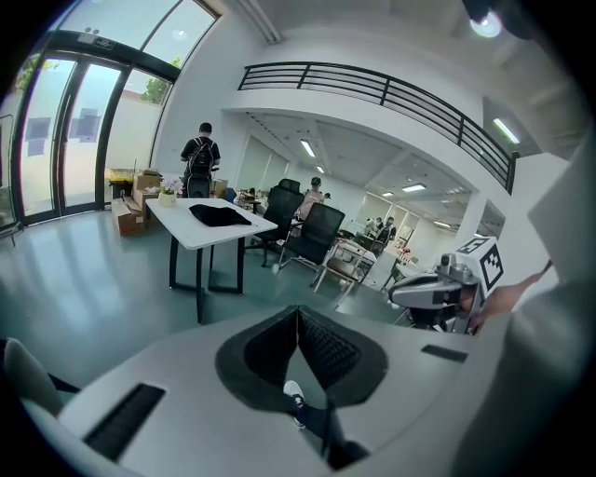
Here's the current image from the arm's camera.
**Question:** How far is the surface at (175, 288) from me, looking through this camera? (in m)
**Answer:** 0.97

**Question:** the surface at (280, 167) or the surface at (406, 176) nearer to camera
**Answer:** surface at (406, 176)

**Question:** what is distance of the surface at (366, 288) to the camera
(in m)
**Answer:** 2.30

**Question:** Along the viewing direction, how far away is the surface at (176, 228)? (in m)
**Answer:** 0.53

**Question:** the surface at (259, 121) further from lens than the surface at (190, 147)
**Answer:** Yes

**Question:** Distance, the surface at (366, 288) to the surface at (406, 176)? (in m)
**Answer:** 3.30

